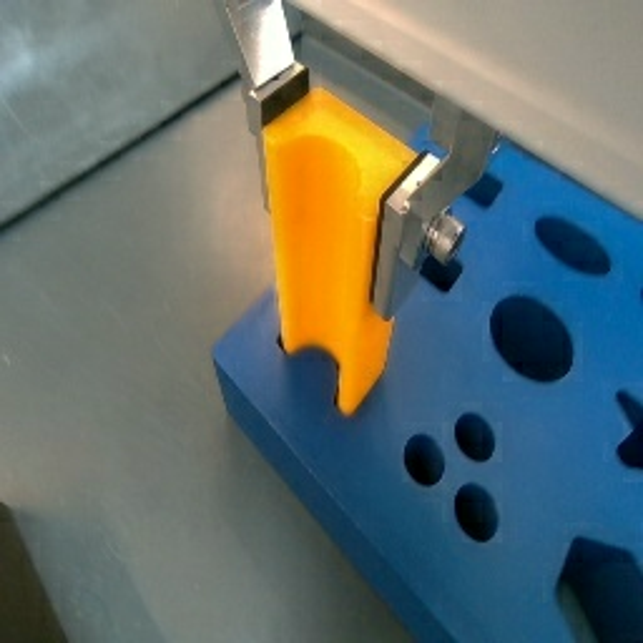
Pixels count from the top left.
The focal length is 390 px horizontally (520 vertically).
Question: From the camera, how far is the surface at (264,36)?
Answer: Approximately 124 mm.

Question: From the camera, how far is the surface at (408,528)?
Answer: Approximately 164 mm.

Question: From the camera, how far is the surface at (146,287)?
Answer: Approximately 287 mm.

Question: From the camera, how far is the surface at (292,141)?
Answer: Approximately 129 mm.

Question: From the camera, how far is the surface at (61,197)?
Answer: Approximately 332 mm.

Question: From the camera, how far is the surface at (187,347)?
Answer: Approximately 264 mm.

